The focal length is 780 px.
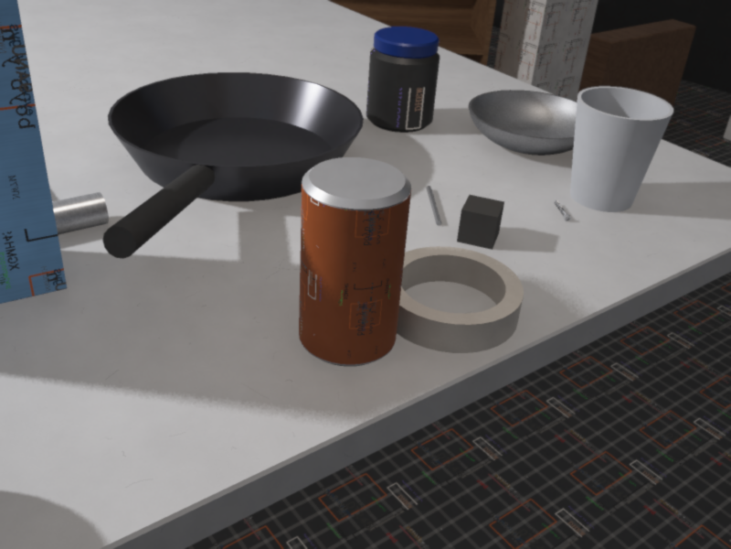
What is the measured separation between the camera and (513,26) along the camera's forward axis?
2.058m

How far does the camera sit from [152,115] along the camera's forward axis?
791 mm

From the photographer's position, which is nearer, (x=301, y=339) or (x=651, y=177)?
(x=301, y=339)

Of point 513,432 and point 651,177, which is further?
point 513,432

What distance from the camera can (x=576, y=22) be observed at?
6.751 ft

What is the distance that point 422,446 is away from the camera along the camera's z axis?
1.436 metres

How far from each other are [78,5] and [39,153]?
2.631 feet

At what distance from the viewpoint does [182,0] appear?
125.7cm

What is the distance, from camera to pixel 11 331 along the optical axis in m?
0.518

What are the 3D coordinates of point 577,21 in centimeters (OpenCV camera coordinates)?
(56.1, -66.8, 206.1)

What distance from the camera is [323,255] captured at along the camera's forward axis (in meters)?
0.465

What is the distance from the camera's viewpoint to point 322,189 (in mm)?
451

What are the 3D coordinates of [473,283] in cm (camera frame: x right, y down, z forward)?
(8.3, 0.7, 59.5)

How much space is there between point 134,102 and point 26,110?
0.296m

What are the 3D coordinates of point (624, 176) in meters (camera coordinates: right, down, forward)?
(0.231, -0.087, 0.694)

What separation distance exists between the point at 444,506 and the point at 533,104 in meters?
0.732

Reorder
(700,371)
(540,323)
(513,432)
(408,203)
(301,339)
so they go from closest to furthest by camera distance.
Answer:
(408,203), (301,339), (540,323), (513,432), (700,371)

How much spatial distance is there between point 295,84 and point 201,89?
0.329 ft

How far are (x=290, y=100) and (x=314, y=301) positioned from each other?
0.411 m

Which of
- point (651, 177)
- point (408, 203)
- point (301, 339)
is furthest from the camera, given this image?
point (651, 177)

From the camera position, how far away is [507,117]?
2.884 feet

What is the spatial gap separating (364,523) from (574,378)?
59.3 cm

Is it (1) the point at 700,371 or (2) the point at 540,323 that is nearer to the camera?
(2) the point at 540,323
